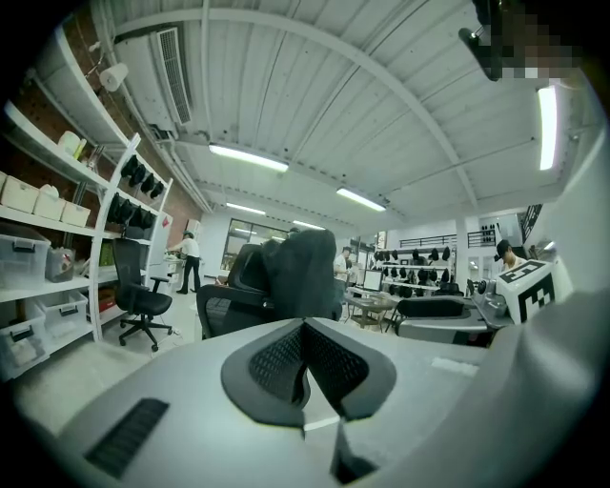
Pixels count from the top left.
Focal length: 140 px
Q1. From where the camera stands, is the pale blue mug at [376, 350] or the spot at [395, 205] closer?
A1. I don't see any pale blue mug in this image.

Q2. Locate a chair and estimate the distance from the camera (meters).
A2. [230, 311], 0.4 metres

Q3. The spot at [244, 172] and the spot at [211, 232]: distance in meters? A rough figure will do.
A3. About 3.1 metres, straight-line.

Q4. In this picture, how far from the camera is the spot at [237, 212] in meters? A rough figure will do.
A4. Its depth is about 5.2 metres.

